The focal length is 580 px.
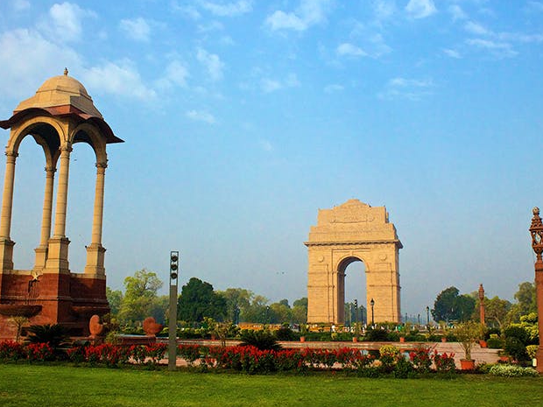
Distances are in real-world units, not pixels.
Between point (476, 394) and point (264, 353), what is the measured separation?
18.5 feet

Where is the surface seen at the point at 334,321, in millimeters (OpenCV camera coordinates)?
(7492, 13954, 68248)

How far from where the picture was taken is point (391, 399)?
11.5 m

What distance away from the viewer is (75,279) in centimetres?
2406

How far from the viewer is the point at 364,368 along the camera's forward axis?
15.6m

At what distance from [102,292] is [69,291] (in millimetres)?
1599

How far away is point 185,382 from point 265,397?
2.81 metres

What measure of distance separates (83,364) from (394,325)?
1878 inches

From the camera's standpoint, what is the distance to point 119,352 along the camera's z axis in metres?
16.7

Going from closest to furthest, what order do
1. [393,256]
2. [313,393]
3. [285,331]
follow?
[313,393] < [285,331] < [393,256]

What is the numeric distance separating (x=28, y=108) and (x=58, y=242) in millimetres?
5943

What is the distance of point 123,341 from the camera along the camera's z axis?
22032 mm

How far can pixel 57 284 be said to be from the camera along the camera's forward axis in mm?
22640

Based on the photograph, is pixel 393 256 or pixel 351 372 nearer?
pixel 351 372

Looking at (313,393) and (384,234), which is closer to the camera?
(313,393)

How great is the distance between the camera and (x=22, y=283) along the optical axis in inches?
922

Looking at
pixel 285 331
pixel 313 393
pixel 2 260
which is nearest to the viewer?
pixel 313 393

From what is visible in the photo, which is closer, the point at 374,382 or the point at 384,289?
the point at 374,382

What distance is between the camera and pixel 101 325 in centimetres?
2088

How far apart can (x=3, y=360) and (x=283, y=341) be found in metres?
19.9

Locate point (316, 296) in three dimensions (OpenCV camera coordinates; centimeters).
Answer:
(538, 1107, 6891)

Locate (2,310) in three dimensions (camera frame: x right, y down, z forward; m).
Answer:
(-10.22, 4.06, 21.83)

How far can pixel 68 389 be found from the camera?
1182 cm
